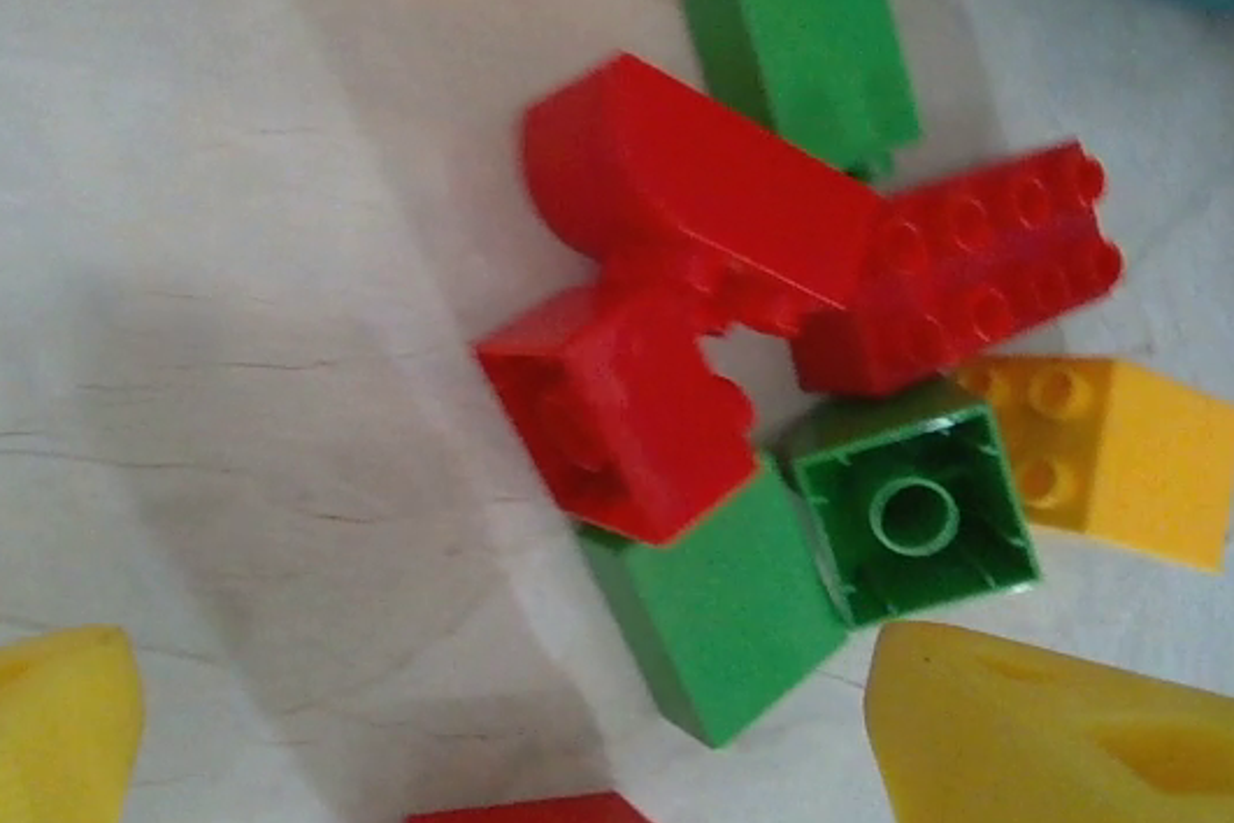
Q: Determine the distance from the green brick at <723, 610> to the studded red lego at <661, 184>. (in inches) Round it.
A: About 3 inches.
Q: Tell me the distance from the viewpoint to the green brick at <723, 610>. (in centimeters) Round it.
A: 14 centimeters from the camera.
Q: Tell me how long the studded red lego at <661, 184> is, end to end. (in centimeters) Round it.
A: Approximately 6 centimeters.
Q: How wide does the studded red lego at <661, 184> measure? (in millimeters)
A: It measures about 26 millimeters.
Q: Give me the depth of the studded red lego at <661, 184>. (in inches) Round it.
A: I'd estimate 5 inches.
